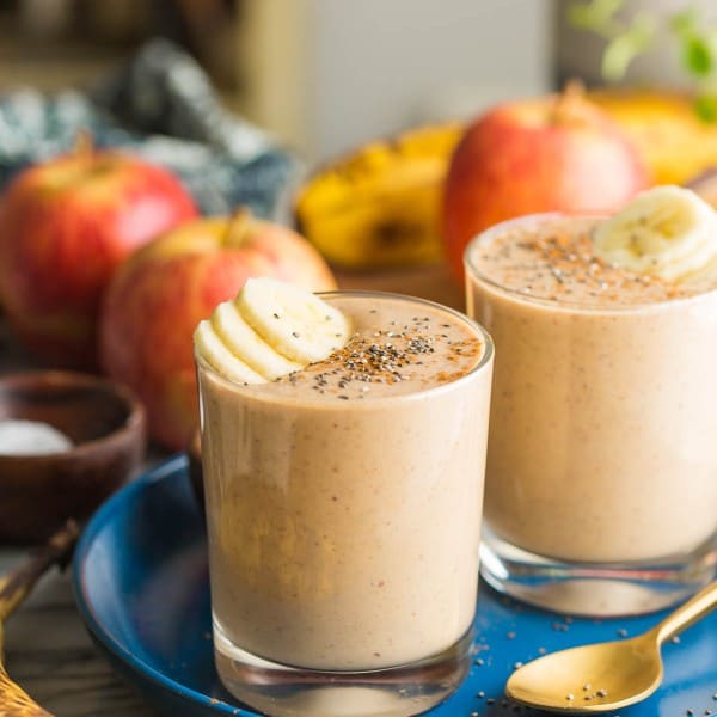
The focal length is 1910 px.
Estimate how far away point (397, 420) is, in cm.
47.1
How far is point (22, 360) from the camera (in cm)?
78.0
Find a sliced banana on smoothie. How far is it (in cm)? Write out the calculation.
Pixel: (270, 332)
Opposite edges: (195, 344), (348, 319)
Apparent span = sqrt((348 - 195)^2 + (344 - 319)^2) = 155 px
True span ≈ 4.0 cm
Depth = focal length * true span / apparent span = 1910 * 4.0 / 155 = 49.3 cm
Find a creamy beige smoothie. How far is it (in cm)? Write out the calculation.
Pixel: (353, 494)
Opposite edges: (295, 662), (417, 300)
Apparent span = sqrt((417 - 295)^2 + (662 - 300)^2) = 382 px
True span ≈ 9.8 cm
Depth = focal length * true span / apparent span = 1910 * 9.8 / 382 = 49.0 cm
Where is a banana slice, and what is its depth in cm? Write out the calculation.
Pixel: (293, 319)
Opposite edges: (239, 292), (342, 345)
Apparent span = sqrt((342 - 239)^2 + (345 - 292)^2) = 116 px
True span ≈ 3.0 cm
Depth = focal length * true span / apparent span = 1910 * 3.0 / 116 = 49.4 cm
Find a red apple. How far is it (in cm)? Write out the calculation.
Pixel: (187, 300)
Opposite edges: (122, 381), (265, 221)
Apparent span = sqrt((265 - 122)^2 + (381 - 221)^2) = 215 px
True span ≈ 7.7 cm
Depth = focal length * true span / apparent span = 1910 * 7.7 / 215 = 68.4 cm
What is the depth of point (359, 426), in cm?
46.9
